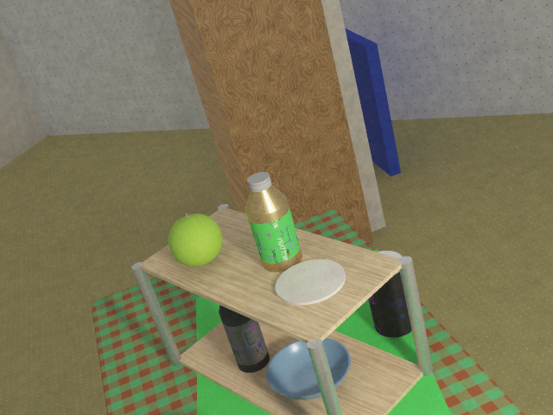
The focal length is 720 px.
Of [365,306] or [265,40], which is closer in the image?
[365,306]

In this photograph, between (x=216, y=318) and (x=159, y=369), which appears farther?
(x=216, y=318)

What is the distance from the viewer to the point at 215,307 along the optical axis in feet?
4.229

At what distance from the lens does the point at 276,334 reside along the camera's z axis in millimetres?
1171

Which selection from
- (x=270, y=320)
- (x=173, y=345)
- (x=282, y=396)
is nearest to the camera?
(x=270, y=320)

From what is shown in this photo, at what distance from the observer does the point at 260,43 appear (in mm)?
2335

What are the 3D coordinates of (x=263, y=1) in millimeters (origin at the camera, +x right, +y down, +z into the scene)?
(-39, -649, 2284)

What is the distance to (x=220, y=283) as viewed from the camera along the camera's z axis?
3.263 ft

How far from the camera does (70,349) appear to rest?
2.670 m

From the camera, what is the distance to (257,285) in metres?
0.967

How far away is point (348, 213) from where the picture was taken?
269.5 centimetres

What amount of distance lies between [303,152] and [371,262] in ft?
5.290

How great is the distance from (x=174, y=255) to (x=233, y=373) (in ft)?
0.728

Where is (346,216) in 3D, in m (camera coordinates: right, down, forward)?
(0.259, 0.034, 2.697)

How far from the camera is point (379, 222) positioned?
9.318 ft

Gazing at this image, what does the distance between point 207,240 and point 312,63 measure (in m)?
1.517

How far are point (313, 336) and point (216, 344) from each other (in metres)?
0.374
